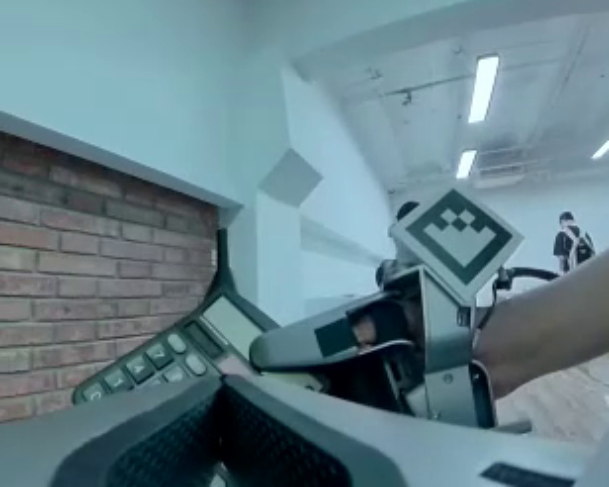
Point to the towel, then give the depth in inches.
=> Towel not visible
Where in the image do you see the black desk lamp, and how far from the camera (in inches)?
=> No black desk lamp in this image
